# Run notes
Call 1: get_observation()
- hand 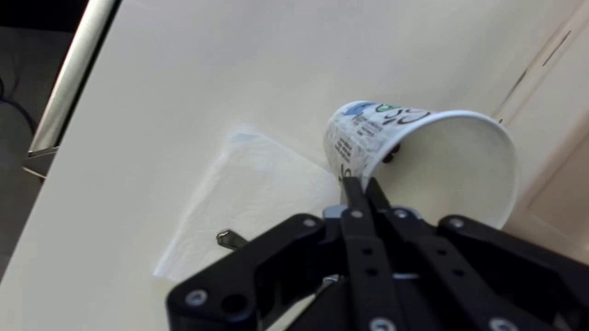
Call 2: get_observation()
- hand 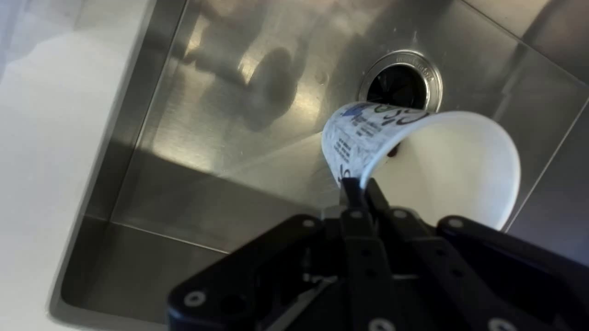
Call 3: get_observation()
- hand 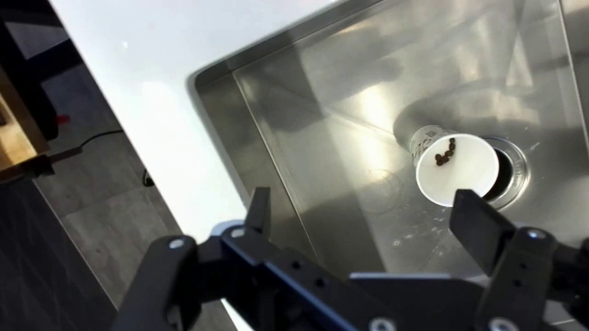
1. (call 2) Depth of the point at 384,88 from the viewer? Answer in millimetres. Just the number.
447
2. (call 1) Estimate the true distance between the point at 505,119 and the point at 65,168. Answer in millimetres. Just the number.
390
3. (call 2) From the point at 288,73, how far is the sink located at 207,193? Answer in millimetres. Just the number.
181
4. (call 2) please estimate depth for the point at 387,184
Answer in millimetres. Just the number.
268
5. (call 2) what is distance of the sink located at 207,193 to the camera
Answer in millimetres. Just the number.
428
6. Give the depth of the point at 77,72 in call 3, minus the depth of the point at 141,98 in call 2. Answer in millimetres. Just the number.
868
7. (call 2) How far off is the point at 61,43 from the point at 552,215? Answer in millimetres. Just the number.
688
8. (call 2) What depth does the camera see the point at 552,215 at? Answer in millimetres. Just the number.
562
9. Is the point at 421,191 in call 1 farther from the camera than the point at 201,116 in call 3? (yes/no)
no
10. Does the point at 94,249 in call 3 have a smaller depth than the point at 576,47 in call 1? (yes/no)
no
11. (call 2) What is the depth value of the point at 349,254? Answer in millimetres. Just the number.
97
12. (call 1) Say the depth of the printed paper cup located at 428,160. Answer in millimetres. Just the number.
234
